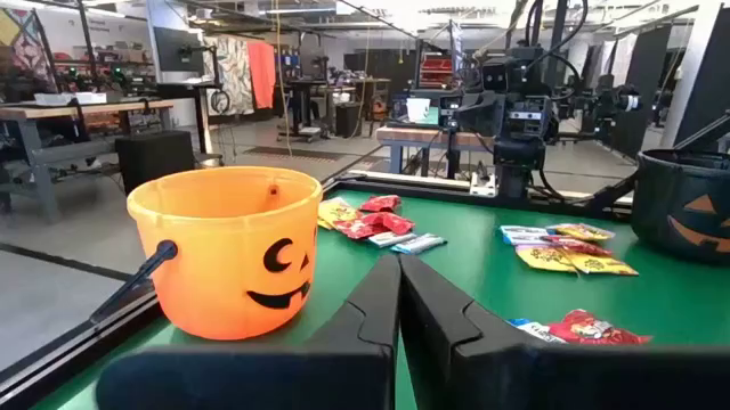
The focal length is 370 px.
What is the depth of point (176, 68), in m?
3.63
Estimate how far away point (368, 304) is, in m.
0.07
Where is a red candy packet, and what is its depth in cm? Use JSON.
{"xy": [376, 201], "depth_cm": 70.8}
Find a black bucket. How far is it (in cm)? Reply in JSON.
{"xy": [680, 215], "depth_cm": 49.3}
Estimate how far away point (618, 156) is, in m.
5.52
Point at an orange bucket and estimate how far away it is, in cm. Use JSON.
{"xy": [229, 289], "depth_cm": 30.5}
